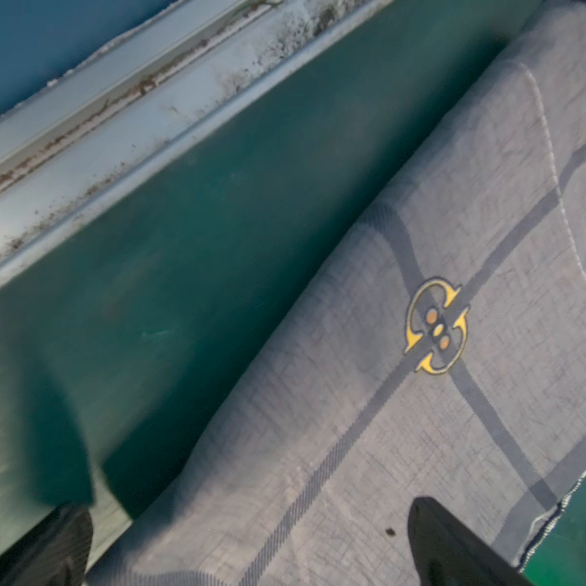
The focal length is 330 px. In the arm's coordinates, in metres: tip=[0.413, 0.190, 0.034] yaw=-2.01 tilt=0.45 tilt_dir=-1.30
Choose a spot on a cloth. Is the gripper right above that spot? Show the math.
Cloth: pixel (480, 340)
Where the gripper would land: (248, 476)
Gap right in the picture ≈ 0.103 m
Gap up in the picture ≈ 0.027 m
Picture right, in the arm's axes = (cos(yaw), sin(yaw)) = (cos(-2.01), sin(-2.01)) = (-0.425, -0.905)
Picture up, in the arm's axes = (-sin(yaw), cos(yaw)) = (0.905, -0.425)
Move = gap right * picture right + gap up * picture up = 0.103 * (-0.425, -0.905) + 0.027 * (0.905, -0.425) = (-0.019, -0.105) m
Target = tip + move = (0.413, 0.190) + (-0.019, -0.105) = (0.394, 0.085) m
Length of the move = sqrt((-0.019)^2 + (-0.105)^2) = 0.107 m
Lined up (within 0.02 m)? 0.107 >= 0.02, so no
